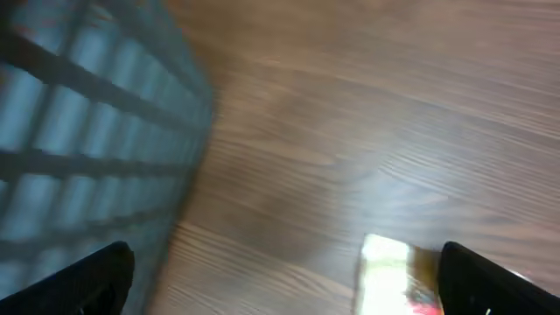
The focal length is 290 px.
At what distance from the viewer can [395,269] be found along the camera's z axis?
0.933ft

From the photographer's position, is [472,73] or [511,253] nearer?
[511,253]

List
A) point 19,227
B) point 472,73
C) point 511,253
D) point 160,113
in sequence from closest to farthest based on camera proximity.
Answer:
point 19,227 → point 160,113 → point 511,253 → point 472,73

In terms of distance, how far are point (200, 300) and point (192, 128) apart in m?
0.196

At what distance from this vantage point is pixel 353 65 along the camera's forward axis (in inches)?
12.58

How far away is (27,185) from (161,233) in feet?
0.519

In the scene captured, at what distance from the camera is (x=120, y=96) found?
0.468ft

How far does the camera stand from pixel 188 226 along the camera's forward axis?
32.2cm

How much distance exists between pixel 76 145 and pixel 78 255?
0.065 metres

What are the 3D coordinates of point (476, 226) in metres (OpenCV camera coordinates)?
(0.202, 0.070, 0.289)

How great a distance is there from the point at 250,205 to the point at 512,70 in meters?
0.317

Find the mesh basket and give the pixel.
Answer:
[79,114]

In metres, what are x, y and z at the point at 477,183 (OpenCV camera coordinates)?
(0.205, 0.026, 0.293)

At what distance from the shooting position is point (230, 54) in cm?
33.7

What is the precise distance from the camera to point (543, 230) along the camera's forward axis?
0.923 feet

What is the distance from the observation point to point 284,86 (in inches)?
12.84

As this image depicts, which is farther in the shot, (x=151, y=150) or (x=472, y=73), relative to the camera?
(x=472, y=73)

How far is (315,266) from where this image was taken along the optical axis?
0.994 feet
